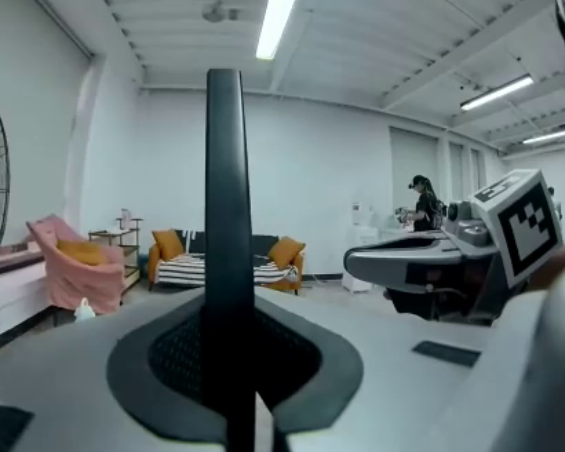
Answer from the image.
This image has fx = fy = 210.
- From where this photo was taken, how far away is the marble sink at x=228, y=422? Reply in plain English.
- I don't see the marble sink anywhere in the frame.
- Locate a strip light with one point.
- x=280, y=2
